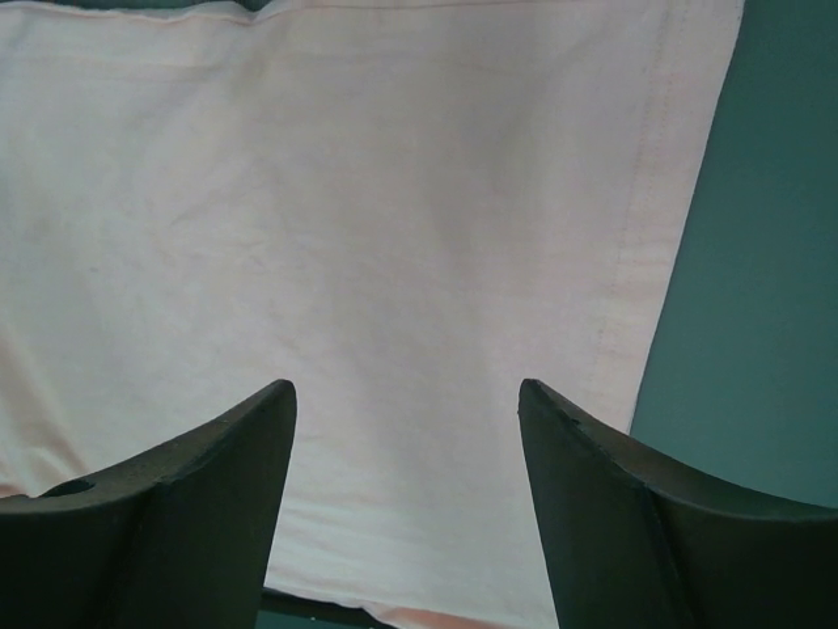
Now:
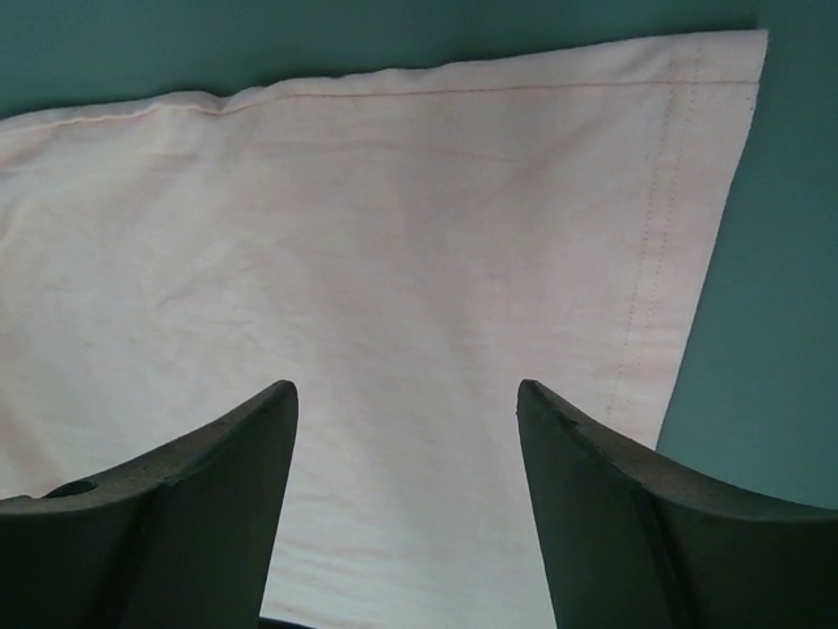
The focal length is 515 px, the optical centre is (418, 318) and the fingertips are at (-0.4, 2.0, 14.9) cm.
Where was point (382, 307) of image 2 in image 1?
[389, 225]
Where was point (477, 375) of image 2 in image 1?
[476, 296]
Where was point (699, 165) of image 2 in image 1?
[689, 79]
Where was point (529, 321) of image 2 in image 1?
[528, 239]
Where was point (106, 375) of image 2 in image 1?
[109, 303]
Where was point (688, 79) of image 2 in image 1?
out of view
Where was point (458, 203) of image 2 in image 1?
[468, 117]
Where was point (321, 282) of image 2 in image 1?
[332, 199]
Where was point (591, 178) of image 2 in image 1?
[592, 92]
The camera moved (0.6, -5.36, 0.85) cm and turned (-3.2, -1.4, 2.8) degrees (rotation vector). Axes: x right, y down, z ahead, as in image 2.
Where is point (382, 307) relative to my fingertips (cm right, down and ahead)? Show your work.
Match in image 1: (389, 225)
Lens distortion: small
With the camera's turn undone = (389, 225) rotated by (3.2, 1.4, -2.8) degrees = (396, 196)
Parallax in y = 196 - 307 = -111 px
Pixels from centre = 196 - 318 = -122 px
Depth = (focal length × move down - pixels from centre × move ahead) / parallax = (515 × (-5.36) - (-122) × 0.85) / (-111) = (-2760.4 - (-103.7)) / (-111) = -2656.7 / (-111) = 23.9 cm
Right of the camera = (x - centre x) × depth / focal length = (382 - 418) × 23.9 / 515 = -1.7 cm
Down from the camera = (y - centre y) × depth / focal length = (307 - 318) × 23.9 / 515 = -0.5 cm
From the fingertips = (right, down, depth) - fingertips = (-1.7, -0.5, 23.9) - (-0.4, 2.0, 14.9) = (-1.3, -2.5, 9.0) cm
Between the fingers? no
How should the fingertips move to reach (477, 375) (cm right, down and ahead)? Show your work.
Match in image 1: (476, 296)
Lens distortion: small
With the camera's turn undone = (476, 296) rotated by (3.2, 1.4, -2.8) degrees = (487, 264)
Parallax in y = 264 - 375 = -111 px
Pixels from centre = 264 - 318 = -54 px
Depth = (focal length × move down - pixels from centre × move ahead) / parallax = (515 × (-5.36) - (-54) × 0.85) / (-111) = (-2760.4 - (-45.9)) / (-111) = -2714.5 / (-111) = 24.5 cm
Right of the camera = (x - centre x) × depth / focal length = (477 - 418) × 24.5 / 515 = 2.8 cm
Down from the camera = (y - centre y) × depth / focal length = (375 - 318) × 24.5 / 515 = 2.7 cm
From the fingertips = (right, down, depth) - fingertips = (2.8, 2.7, 24.5) - (-0.4, 2.0, 14.9) = (3.2, 0.7, 9.6) cm
Between the fingers? no
